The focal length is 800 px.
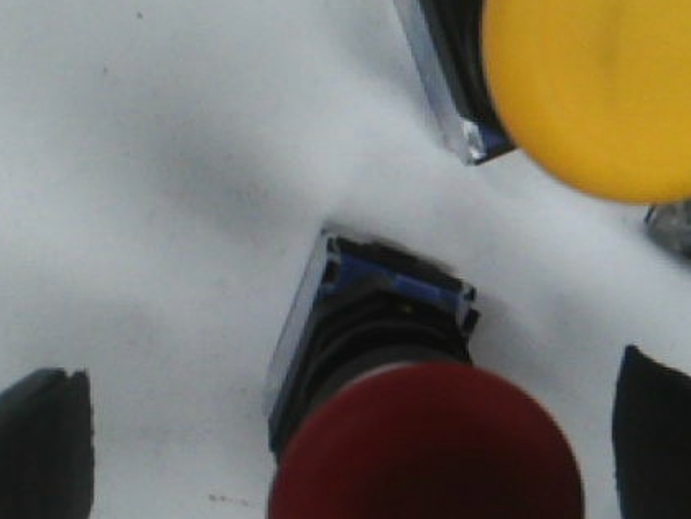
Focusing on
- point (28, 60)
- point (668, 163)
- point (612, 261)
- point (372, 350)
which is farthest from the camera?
point (612, 261)

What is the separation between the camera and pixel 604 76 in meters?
0.086

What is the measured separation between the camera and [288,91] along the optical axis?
0.513 ft

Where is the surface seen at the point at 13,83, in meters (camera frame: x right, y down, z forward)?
(-0.062, -0.033, 0.151)

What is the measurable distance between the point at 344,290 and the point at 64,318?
0.195 ft

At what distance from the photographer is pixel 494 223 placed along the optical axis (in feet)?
0.548

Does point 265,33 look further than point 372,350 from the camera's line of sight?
Yes

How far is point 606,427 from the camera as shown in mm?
180

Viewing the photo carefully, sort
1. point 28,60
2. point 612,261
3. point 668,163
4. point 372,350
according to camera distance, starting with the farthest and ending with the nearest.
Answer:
1. point 612,261
2. point 28,60
3. point 372,350
4. point 668,163

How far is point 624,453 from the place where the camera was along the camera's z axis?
0.373 feet

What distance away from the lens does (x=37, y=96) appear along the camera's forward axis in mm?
152

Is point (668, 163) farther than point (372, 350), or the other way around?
point (372, 350)

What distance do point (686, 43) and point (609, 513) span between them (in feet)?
0.426

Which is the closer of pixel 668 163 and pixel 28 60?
pixel 668 163

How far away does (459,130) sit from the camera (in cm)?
14.3

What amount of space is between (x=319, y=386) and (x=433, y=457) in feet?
0.103

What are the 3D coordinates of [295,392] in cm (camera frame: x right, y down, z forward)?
(-0.9, 2.3, 14.1)

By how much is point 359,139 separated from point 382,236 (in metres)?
0.020

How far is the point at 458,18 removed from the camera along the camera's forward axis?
128 mm

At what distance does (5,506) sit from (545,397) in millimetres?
120

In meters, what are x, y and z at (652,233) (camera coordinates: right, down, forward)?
(0.064, -0.006, 0.169)

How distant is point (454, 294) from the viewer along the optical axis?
5.74 inches
